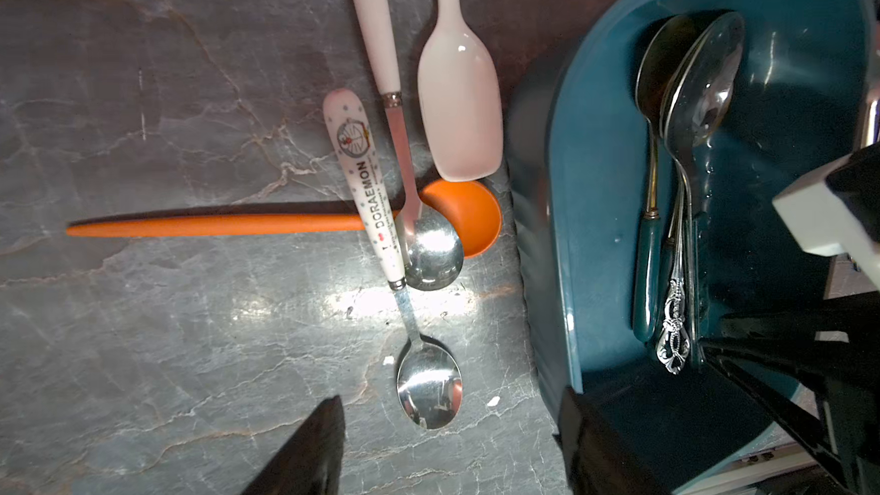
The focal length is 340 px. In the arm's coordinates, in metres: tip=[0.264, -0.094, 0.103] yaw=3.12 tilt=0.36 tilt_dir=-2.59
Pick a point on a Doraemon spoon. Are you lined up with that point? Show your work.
Doraemon spoon: pixel (377, 230)
Going straight down, the gripper lands at: (405, 288)
Offset right in the image ~ -0.013 m
Offset up in the image ~ 0.031 m
Image right, in the arm's axes = (cos(yaw), sin(yaw)) = (cos(3.12), sin(3.12)) = (-1.000, 0.022)
Image up, in the arm's axes = (-sin(yaw), cos(yaw)) = (-0.022, -1.000)
Move = offset right * image right + offset up * image up = -0.013 * (-1.000, 0.022) + 0.031 * (-0.022, -1.000) = (0.012, -0.031) m
Goal = tip + move = (0.264, -0.094) + (0.012, -0.031) = (0.276, -0.125) m
Distance to move = sqrt(0.012**2 + (-0.031)**2) = 0.033 m
Lined up (within 0.02 m)? 0.033 >= 0.02, so no
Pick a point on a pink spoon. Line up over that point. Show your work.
Pink spoon: pixel (461, 109)
Going straight down, the gripper lands at: (405, 288)
Offset right in the image ~ 0.028 m
Offset up in the image ~ 0.079 m
Image right, in the arm's axes = (cos(yaw), sin(yaw)) = (cos(3.12), sin(3.12)) = (-1.000, 0.022)
Image up, in the arm's axes = (-sin(yaw), cos(yaw)) = (-0.022, -1.000)
Move = offset right * image right + offset up * image up = 0.028 * (-1.000, 0.022) + 0.079 * (-0.022, -1.000) = (-0.030, -0.078) m
Goal = tip + move = (0.264, -0.094) + (-0.030, -0.078) = (0.234, -0.172) m
Distance to move = sqrt((-0.030)**2 + (-0.078)**2) = 0.084 m
Already lined up (within 0.02 m)? 0.084 >= 0.02, so no
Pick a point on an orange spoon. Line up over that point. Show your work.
Orange spoon: pixel (225, 225)
Going straight down, the gripper lands at: (405, 288)
Offset right in the image ~ -0.074 m
Offset up in the image ~ 0.034 m
Image right, in the arm's axes = (cos(yaw), sin(yaw)) = (cos(3.12), sin(3.12)) = (-1.000, 0.022)
Image up, in the arm's axes = (-sin(yaw), cos(yaw)) = (-0.022, -1.000)
Move = offset right * image right + offset up * image up = -0.074 * (-1.000, 0.022) + 0.034 * (-0.022, -1.000) = (0.073, -0.036) m
Goal = tip + move = (0.264, -0.094) + (0.073, -0.036) = (0.337, -0.130) m
Distance to move = sqrt(0.073**2 + (-0.036)**2) = 0.081 m
Already lined up (within 0.02 m)? 0.081 >= 0.02, so no
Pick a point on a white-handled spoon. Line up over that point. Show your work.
White-handled spoon: pixel (382, 52)
Going straight down, the gripper lands at: (405, 288)
Offset right in the image ~ -0.005 m
Offset up in the image ~ 0.099 m
Image right, in the arm's axes = (cos(yaw), sin(yaw)) = (cos(3.12), sin(3.12)) = (-1.000, 0.022)
Image up, in the arm's axes = (-sin(yaw), cos(yaw)) = (-0.022, -1.000)
Move = offset right * image right + offset up * image up = -0.005 * (-1.000, 0.022) + 0.099 * (-0.022, -1.000) = (0.003, -0.099) m
Goal = tip + move = (0.264, -0.094) + (0.003, -0.099) = (0.267, -0.193) m
Distance to move = sqrt(0.003**2 + (-0.099)**2) = 0.099 m
Already lined up (within 0.02 m)? 0.099 >= 0.02, so no
